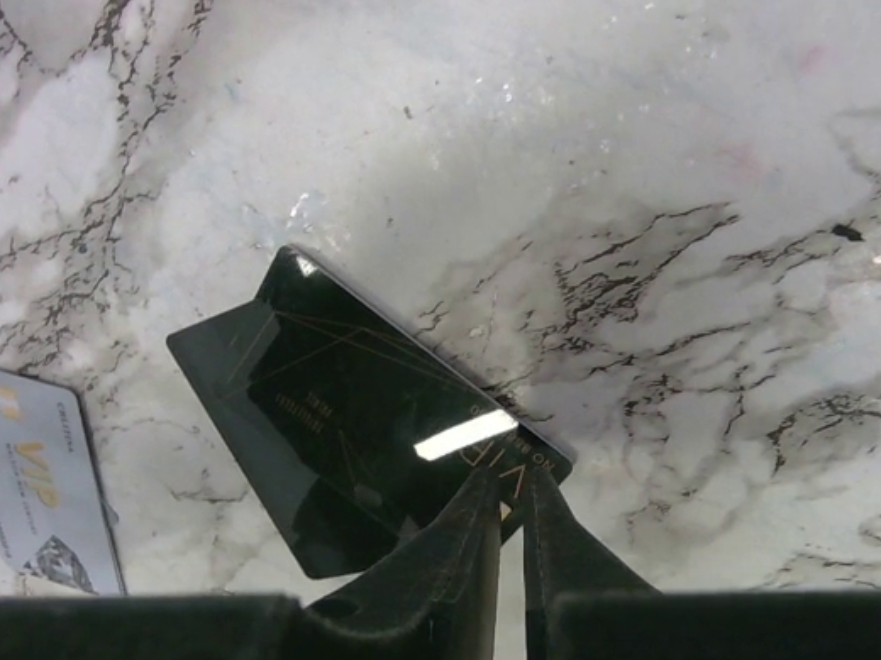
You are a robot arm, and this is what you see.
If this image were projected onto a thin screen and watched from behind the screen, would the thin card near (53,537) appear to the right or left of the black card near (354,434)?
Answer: right
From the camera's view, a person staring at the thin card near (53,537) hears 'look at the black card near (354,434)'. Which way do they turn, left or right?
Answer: right
